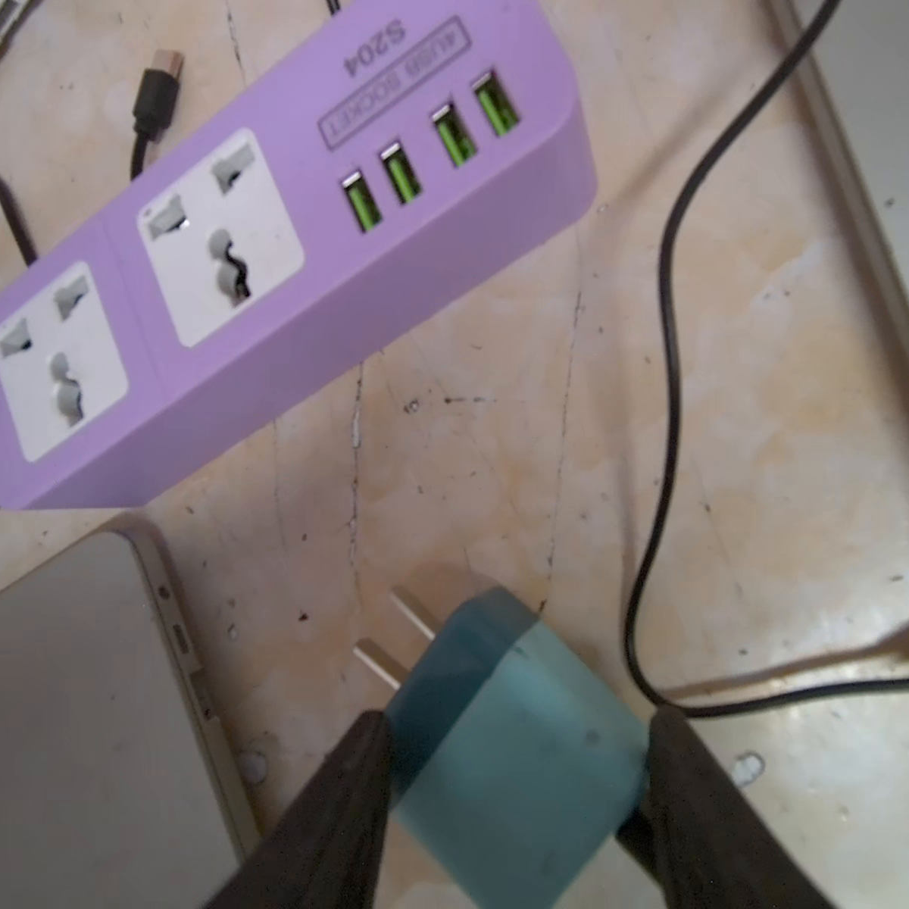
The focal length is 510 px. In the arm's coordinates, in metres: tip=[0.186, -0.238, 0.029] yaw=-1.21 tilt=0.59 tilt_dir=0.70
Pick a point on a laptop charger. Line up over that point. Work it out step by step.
Laptop charger: pixel (488, 686)
Going straight down, the gripper lands at: (513, 738)
Error right in the image ≈ -0.002 m
Error up in the image ≈ 0.011 m
Image right, in the arm's axes = (cos(yaw), sin(yaw)) = (cos(-1.21), sin(-1.21)) = (0.353, -0.936)
Image up, in the arm's axes = (-sin(yaw), cos(yaw)) = (0.936, 0.353)
Move = error right × image right + error up × image up = -0.002 × (0.353, -0.936) + 0.011 × (0.936, 0.353) = (0.010, 0.006) m
New position = tip + move = (0.186, -0.238) + (0.010, 0.006) = (0.196, -0.232) m
Distance to move = √(0.010² + 0.006²) = 0.012 m
Lined up before moving (within 0.02 m)? 0.012 < 0.02, so yes
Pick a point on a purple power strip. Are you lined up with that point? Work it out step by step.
Purple power strip: pixel (268, 259)
Going straight down, the gripper lands at: (513, 738)
Error right in the image ≈ -0.049 m
Error up in the image ≈ 0.088 m
Image right, in the arm's axes = (cos(yaw), sin(yaw)) = (cos(-1.21), sin(-1.21)) = (0.353, -0.936)
Image up, in the arm's axes = (-sin(yaw), cos(yaw)) = (0.936, 0.353)
Move = error right × image right + error up × image up = -0.049 × (0.353, -0.936) + 0.088 × (0.936, 0.353) = (0.065, 0.077) m
New position = tip + move = (0.186, -0.238) + (0.065, 0.077) = (0.251, -0.161) m
Distance to move = √(0.065² + 0.077²) = 0.101 m
Lined up (within 0.02 m)? 0.101 ≥ 0.02, so no
